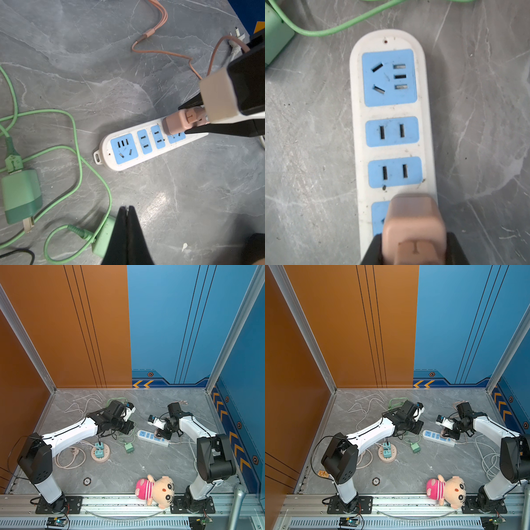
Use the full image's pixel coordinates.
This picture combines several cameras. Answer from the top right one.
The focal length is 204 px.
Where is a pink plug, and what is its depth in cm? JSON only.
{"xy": [414, 219], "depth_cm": 8.1}
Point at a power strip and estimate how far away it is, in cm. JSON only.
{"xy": [392, 140], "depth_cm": 13.0}
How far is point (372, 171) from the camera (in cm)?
12.8
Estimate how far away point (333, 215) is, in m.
0.15
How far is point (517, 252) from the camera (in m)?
0.15
